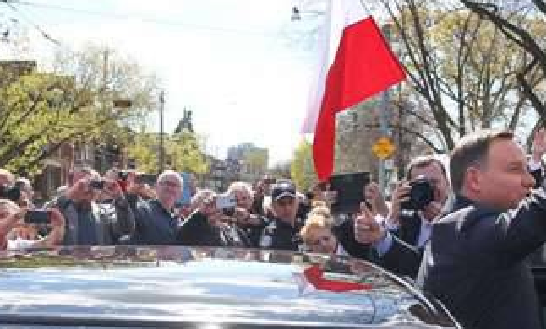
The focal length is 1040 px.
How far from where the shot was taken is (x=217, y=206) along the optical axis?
8.53 metres

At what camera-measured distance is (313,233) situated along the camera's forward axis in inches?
256

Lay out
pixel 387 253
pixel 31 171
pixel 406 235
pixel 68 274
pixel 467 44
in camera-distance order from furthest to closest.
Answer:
pixel 31 171, pixel 467 44, pixel 406 235, pixel 387 253, pixel 68 274

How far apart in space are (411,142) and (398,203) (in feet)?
144

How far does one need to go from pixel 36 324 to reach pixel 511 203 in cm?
173

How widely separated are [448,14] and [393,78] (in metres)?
29.1

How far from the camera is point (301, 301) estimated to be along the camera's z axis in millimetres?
2545

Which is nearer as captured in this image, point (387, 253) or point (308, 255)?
point (308, 255)

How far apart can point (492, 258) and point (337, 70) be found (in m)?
4.53

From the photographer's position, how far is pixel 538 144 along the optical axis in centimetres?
714

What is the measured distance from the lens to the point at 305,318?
7.87ft

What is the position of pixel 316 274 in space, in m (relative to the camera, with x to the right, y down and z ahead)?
(0.13, 0.31, 2.94)

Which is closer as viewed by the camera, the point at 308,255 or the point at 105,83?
the point at 308,255

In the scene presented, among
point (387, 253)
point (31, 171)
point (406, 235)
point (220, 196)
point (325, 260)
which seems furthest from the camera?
point (31, 171)

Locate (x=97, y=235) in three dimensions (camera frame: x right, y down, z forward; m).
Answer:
(-1.42, 0.57, 8.40)

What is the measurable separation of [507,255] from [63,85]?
148ft

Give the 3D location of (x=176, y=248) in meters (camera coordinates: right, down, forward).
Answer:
(-0.32, 0.28, 3.41)

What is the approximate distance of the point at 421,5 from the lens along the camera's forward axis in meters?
33.0

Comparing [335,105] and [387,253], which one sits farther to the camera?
[335,105]

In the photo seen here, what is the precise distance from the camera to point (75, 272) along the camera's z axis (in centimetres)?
278

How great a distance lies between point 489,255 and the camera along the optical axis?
10.4 feet

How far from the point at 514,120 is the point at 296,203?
106ft

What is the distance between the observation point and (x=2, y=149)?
148 feet
